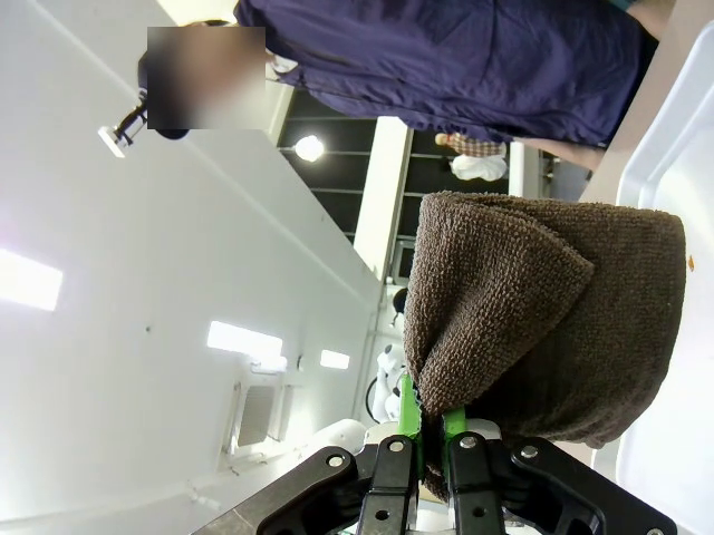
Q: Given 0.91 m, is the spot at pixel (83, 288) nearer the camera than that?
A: no
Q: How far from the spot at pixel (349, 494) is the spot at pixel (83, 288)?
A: roughly 1.95 m
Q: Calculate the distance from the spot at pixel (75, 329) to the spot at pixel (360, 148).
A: roughly 5.09 m
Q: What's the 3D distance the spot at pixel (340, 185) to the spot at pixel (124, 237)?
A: roughly 4.47 m
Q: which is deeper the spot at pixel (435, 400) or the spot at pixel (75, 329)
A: the spot at pixel (75, 329)
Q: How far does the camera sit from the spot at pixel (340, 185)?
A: roughly 6.02 m
